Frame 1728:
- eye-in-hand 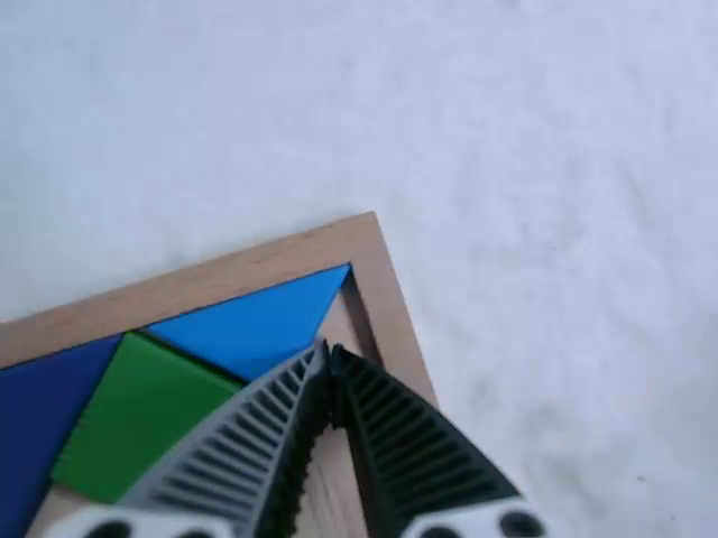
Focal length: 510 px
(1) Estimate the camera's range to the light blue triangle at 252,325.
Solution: 12.1 cm.
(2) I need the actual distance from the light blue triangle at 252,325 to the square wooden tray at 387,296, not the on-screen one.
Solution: 3.3 cm.
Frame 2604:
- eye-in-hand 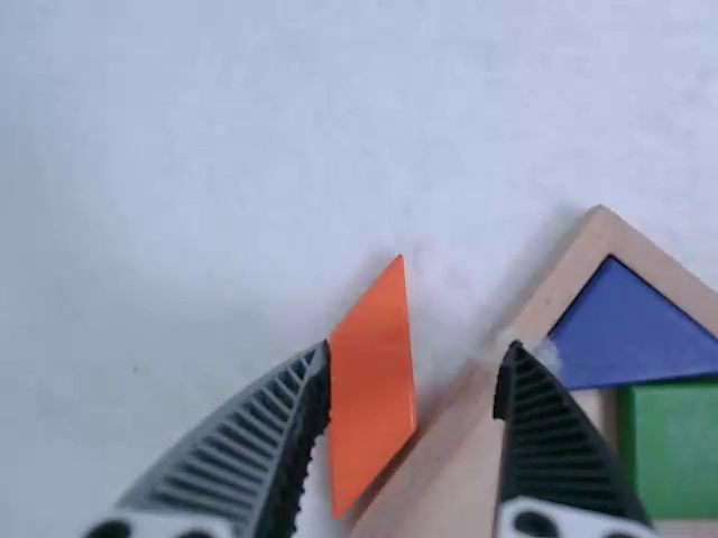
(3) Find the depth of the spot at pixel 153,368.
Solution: 15.4 cm.
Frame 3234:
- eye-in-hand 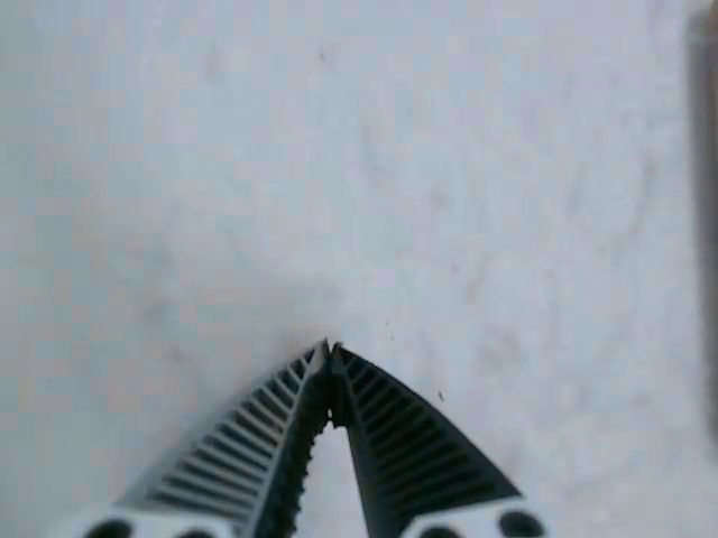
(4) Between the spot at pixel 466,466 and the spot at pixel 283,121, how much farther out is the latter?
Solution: 4.7 cm.
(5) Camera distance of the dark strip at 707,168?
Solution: 13.4 cm.
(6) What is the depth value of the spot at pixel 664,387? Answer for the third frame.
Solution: 13.5 cm.
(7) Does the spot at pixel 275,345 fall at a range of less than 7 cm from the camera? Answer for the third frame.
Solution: No.
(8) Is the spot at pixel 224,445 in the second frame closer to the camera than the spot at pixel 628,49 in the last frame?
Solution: Yes.
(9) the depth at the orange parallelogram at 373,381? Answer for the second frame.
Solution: 14.2 cm.
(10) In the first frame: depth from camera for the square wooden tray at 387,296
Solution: 12.6 cm.
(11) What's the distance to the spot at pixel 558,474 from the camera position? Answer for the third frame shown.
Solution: 13.6 cm.
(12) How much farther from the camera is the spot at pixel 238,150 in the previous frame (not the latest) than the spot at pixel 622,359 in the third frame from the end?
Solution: 2.1 cm.
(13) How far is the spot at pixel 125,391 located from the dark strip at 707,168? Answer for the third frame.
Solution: 16.6 cm.
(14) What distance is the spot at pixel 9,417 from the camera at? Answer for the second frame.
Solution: 15.5 cm.
